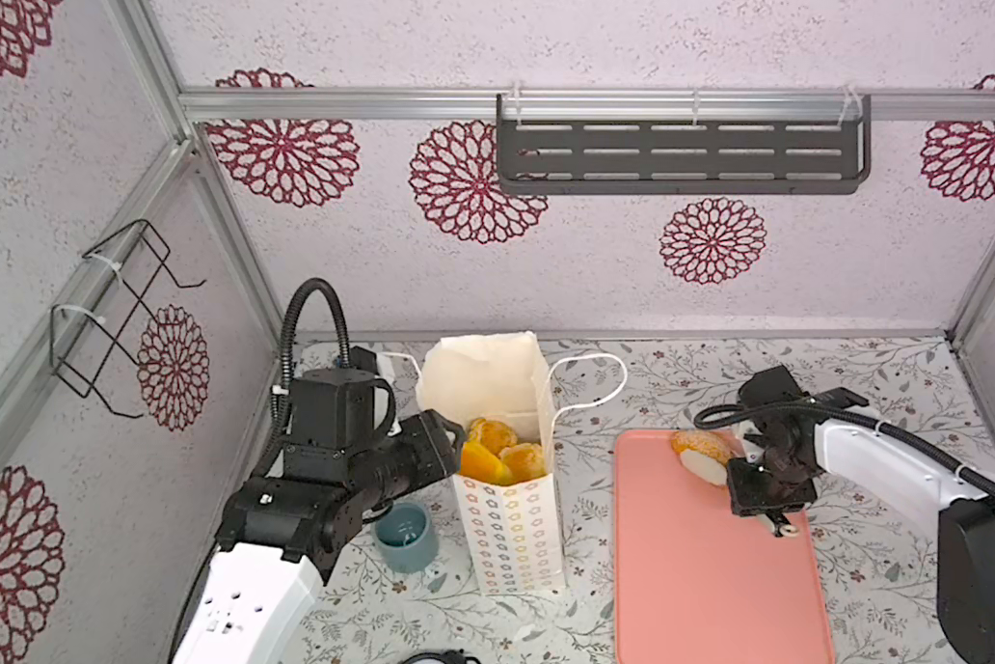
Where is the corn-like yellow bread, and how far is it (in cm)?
(494, 434), 96.0 cm
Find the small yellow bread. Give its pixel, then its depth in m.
(525, 461), 0.887 m
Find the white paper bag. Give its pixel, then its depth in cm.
(467, 378), 90.4 cm
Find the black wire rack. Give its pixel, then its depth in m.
(110, 301), 0.804 m
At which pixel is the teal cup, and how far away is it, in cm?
(408, 543), 90.6 cm
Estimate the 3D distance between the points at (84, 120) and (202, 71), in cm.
18.4
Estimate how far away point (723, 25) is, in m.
0.89
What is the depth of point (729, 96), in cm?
93.7
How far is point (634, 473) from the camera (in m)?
1.06
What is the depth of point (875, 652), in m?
0.89
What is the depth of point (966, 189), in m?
1.08
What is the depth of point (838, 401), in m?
0.71
